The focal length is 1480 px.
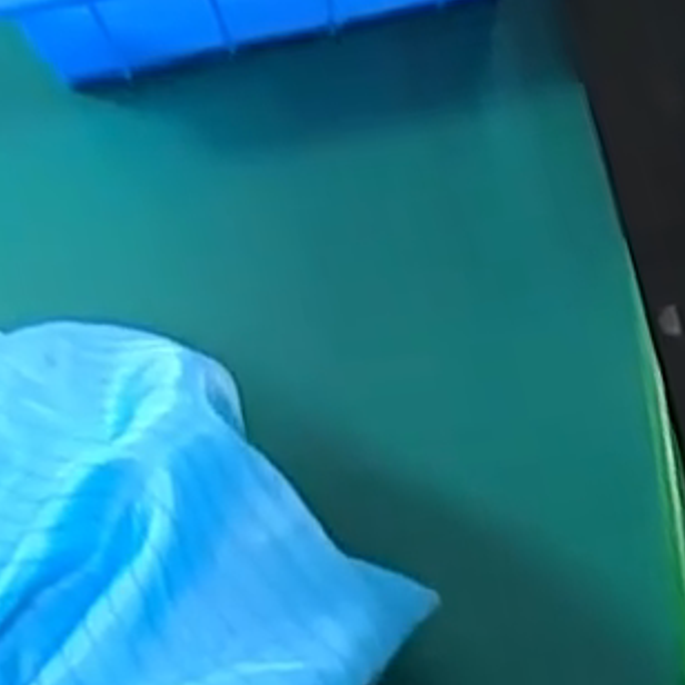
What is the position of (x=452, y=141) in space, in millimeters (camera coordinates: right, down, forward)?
(30, -56, 408)

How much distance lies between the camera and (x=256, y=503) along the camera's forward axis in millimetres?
276

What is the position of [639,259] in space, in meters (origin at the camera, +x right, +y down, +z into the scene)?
(0.073, -0.020, 0.358)

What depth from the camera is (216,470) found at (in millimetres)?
274

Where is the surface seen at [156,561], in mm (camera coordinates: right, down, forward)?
(-31, 37, 262)

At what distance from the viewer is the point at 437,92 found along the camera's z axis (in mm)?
405

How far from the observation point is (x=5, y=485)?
10.87 inches

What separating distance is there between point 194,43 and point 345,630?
0.607 feet

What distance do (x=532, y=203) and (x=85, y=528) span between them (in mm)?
191

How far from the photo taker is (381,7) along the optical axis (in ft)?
1.318

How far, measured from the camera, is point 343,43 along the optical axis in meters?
0.409

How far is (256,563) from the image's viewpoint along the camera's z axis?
275 mm

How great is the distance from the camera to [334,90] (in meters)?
0.410

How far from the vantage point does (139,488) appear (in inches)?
10.42
